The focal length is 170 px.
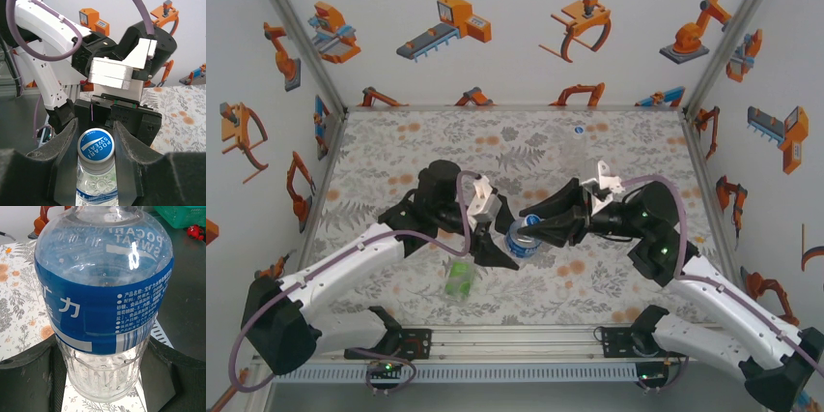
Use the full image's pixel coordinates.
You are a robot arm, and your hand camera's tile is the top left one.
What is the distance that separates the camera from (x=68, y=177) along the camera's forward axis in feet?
0.260

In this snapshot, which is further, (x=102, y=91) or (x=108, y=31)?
(x=108, y=31)

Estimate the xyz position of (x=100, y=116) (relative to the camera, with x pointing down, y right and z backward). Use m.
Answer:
(0.018, -0.004, -0.233)

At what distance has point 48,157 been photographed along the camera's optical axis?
7.0 cm

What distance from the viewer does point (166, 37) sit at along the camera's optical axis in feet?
0.776

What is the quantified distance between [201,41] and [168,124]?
421 millimetres

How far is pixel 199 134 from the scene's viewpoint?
0.601 metres

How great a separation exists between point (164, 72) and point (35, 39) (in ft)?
2.112

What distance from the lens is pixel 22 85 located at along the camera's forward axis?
0.809 m

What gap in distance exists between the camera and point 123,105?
0.205m

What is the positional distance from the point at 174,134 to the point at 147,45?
520 mm

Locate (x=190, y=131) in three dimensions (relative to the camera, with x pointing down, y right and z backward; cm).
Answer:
(10.1, 31.5, -61.3)

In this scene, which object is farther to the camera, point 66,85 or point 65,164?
point 66,85

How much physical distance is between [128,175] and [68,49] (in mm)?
279

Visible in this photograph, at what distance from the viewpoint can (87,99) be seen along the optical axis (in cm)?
77.0

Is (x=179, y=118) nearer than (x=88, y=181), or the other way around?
(x=88, y=181)

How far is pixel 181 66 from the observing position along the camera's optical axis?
32.98 inches
